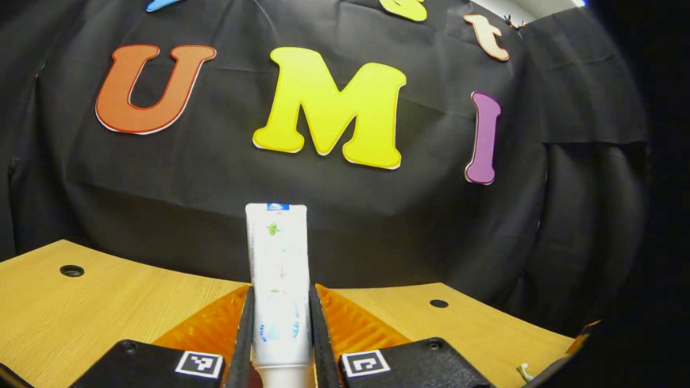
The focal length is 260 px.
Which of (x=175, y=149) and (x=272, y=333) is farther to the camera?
(x=175, y=149)

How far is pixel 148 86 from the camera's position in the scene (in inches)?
14.91

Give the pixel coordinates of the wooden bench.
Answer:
(41, 306)

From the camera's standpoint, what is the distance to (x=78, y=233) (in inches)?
12.96

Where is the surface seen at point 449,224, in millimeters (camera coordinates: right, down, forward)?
(293, 97, 663)

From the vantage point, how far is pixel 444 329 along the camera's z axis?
41.8 centimetres

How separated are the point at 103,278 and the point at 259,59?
2.003 ft

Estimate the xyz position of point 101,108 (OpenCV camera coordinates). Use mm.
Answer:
(-511, -216, 326)

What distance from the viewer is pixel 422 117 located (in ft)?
1.92

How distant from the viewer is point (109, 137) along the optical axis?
0.34m

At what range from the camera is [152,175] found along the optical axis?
0.39 meters

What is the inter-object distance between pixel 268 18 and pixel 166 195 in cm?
53.7

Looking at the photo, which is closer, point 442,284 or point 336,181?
point 336,181

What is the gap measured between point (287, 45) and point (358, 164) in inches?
13.95

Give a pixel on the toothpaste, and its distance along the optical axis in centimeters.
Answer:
(278,266), 12.1 centimeters

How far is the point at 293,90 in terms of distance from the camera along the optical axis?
491 mm

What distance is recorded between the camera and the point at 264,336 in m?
0.10

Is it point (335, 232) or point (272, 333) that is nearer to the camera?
point (272, 333)

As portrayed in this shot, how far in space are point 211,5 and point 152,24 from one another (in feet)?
0.55
